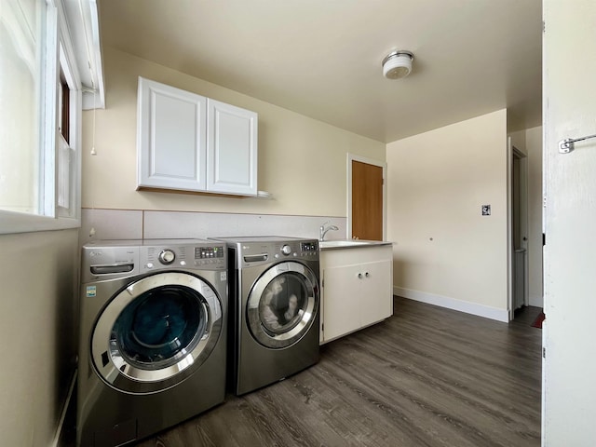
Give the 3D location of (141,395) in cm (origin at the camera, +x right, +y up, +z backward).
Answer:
(-78, -86, -122)

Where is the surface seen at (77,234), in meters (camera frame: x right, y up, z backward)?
(-1.50, -0.07, -1.67)

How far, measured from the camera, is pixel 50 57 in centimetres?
106

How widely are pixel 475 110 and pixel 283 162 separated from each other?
7.43ft

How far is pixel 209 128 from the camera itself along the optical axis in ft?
6.24

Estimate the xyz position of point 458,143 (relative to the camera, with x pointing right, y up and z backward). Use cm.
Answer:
(206, 102, -314)

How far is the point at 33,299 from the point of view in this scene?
900 millimetres

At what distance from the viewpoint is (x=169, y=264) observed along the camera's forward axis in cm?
128

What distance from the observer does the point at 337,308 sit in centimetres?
216

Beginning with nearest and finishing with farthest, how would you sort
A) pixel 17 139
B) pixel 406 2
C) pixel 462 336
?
pixel 17 139
pixel 406 2
pixel 462 336

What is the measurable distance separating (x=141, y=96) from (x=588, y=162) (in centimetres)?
233

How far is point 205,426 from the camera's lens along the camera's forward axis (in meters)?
1.35

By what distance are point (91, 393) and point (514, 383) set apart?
2.53 meters

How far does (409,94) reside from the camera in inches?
95.1

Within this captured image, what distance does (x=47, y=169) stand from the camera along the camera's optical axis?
107cm

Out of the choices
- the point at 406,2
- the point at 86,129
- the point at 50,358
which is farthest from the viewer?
the point at 86,129

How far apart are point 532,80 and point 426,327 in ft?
8.30

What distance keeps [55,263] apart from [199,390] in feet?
3.27

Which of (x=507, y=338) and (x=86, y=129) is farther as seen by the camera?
(x=507, y=338)

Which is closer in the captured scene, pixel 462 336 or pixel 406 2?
pixel 406 2

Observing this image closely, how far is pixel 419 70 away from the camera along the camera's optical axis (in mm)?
2041

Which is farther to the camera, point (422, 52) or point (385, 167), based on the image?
point (385, 167)

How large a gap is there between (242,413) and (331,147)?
9.28ft
